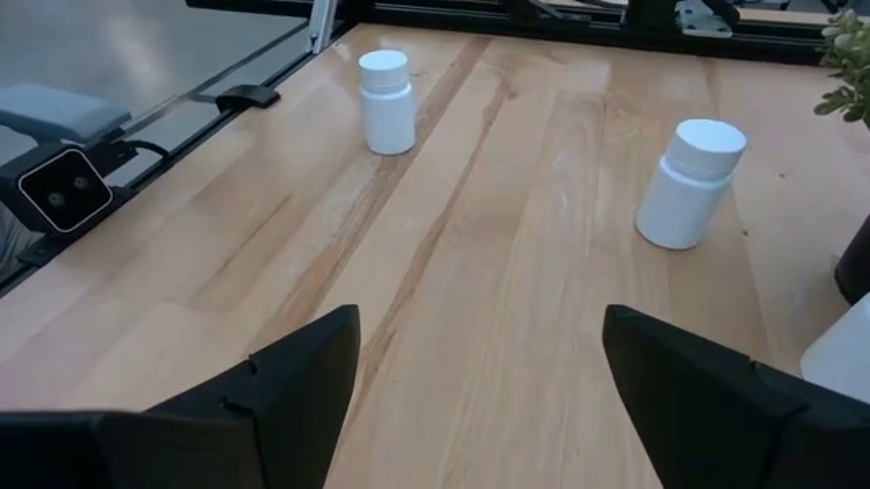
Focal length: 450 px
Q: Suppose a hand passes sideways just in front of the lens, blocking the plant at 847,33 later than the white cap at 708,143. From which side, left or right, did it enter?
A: left
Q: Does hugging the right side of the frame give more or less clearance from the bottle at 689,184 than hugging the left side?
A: less
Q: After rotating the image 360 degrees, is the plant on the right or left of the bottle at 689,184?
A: right
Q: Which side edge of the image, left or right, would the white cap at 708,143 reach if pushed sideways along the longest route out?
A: left
